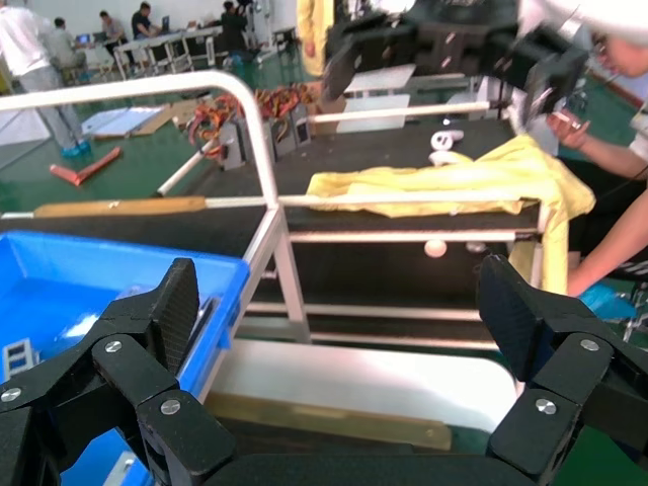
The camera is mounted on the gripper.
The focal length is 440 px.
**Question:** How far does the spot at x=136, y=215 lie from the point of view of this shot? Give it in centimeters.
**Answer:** around 82.5 cm

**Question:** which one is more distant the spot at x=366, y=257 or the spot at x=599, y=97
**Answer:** the spot at x=599, y=97

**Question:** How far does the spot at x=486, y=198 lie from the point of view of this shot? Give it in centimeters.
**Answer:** around 108.4 cm

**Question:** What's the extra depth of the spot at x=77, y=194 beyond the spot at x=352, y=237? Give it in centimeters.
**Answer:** around 234.8 cm

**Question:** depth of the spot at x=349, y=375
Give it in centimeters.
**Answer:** around 73.6 cm

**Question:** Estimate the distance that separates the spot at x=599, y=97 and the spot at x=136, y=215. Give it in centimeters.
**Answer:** around 445.1 cm

